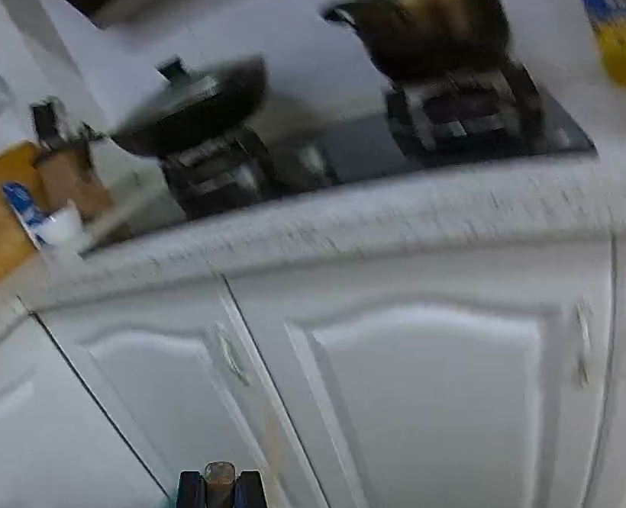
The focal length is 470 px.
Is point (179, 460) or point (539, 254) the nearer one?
point (539, 254)
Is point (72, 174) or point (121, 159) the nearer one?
point (72, 174)
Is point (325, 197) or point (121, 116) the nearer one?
point (325, 197)
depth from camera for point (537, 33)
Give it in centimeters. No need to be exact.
about 76 centimeters
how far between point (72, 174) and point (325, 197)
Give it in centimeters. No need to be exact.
about 76 centimeters
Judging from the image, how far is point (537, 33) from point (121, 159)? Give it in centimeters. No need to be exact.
about 106 centimeters
